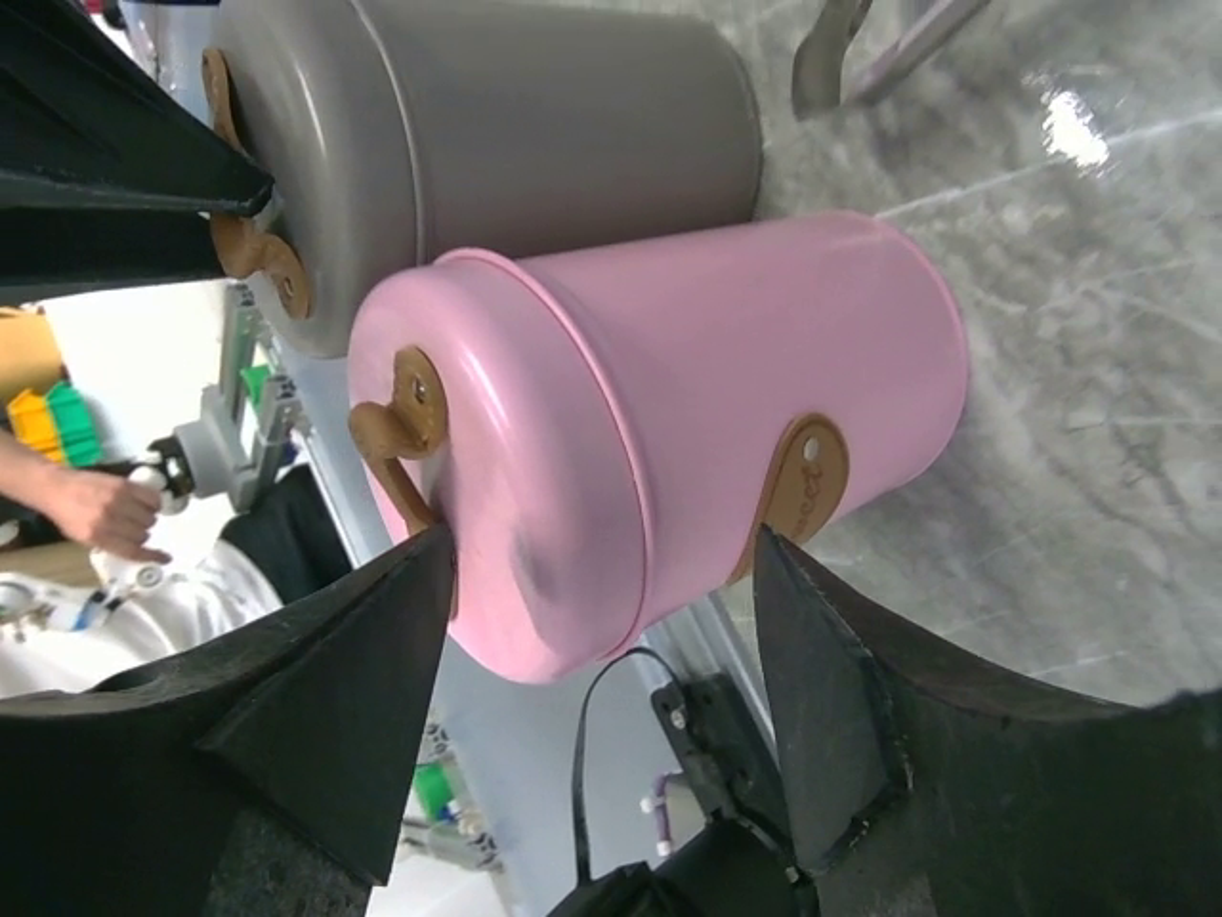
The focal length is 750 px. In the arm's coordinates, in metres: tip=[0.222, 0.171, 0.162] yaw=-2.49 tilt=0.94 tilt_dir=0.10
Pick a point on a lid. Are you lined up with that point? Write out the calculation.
Lid: pixel (520, 457)
Going straight down, the gripper lands at: (649, 525)
Error right in the picture ≈ -0.013 m
Error up in the picture ≈ 0.018 m
Picture right, in the arm's axes = (cos(yaw), sin(yaw)) = (cos(-2.49), sin(-2.49)) = (-0.795, -0.606)
Picture up, in the arm's axes = (-sin(yaw), cos(yaw)) = (0.606, -0.795)
Move = error right × picture right + error up × picture up = -0.013 × (-0.795, -0.606) + 0.018 × (0.606, -0.795) = (0.021, -0.006) m
Goal = tip + move = (0.222, 0.171) + (0.021, -0.006) = (0.243, 0.165) m
Length of the move = √(0.021² + (-0.006)²) = 0.022 m
Lined up (within 0.02 m)? 0.022 ≥ 0.02, so no
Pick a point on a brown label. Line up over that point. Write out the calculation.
Brown label: pixel (808, 472)
Going straight down, the gripper lands at: (649, 525)
Error right in the picture ≈ 0.000 m
Error up in the picture ≈ -0.005 m (measured parallel to the ground, though from here the point appears above the landing spot)
Picture right, in the arm's axes = (cos(yaw), sin(yaw)) = (cos(-2.49), sin(-2.49)) = (-0.795, -0.606)
Picture up, in the arm's axes = (-sin(yaw), cos(yaw)) = (0.606, -0.795)
Move = error right × picture right + error up × picture up = 0.000 × (-0.795, -0.606) + (-0.005) × (0.606, -0.795) = (-0.003, 0.004) m
Goal = tip + move = (0.222, 0.171) + (-0.003, 0.004) = (0.219, 0.175) m
Length of the move = √((-0.003)² + 0.004²) = 0.005 m
Lined up already (within 0.02 m)? 0.005 < 0.02, so yes
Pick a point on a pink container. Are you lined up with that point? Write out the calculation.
Pink container: pixel (600, 411)
Going straight down, the gripper lands at: (649, 525)
Error right in the picture ≈ -0.010 m
Error up in the picture ≈ 0.024 m
Picture right, in the arm's axes = (cos(yaw), sin(yaw)) = (cos(-2.49), sin(-2.49)) = (-0.795, -0.606)
Picture up, in the arm's axes = (-sin(yaw), cos(yaw)) = (0.606, -0.795)
Move = error right × picture right + error up × picture up = -0.010 × (-0.795, -0.606) + 0.024 × (0.606, -0.795) = (0.022, -0.013) m
Goal = tip + move = (0.222, 0.171) + (0.022, -0.013) = (0.244, 0.158) m
Length of the move = √(0.022² + (-0.013)²) = 0.026 m
Lined up (within 0.02 m)? 0.026 ≥ 0.02, so no
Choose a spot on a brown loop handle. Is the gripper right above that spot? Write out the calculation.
Brown loop handle: pixel (249, 249)
Going straight down, the gripper lands at: (649, 525)
Error right in the picture ≈ -0.133 m
Error up in the picture ≈ 0.043 m
Picture right, in the arm's axes = (cos(yaw), sin(yaw)) = (cos(-2.49), sin(-2.49)) = (-0.795, -0.606)
Picture up, in the arm's axes = (-sin(yaw), cos(yaw)) = (0.606, -0.795)
Move = error right × picture right + error up × picture up = -0.133 × (-0.795, -0.606) + 0.043 × (0.606, -0.795) = (0.132, 0.046) m
Goal = tip + move = (0.222, 0.171) + (0.132, 0.046) = (0.354, 0.217) m
Length of the move = √(0.132² + 0.046²) = 0.140 m
Lined up (within 0.02 m)? 0.140 ≥ 0.02, so no
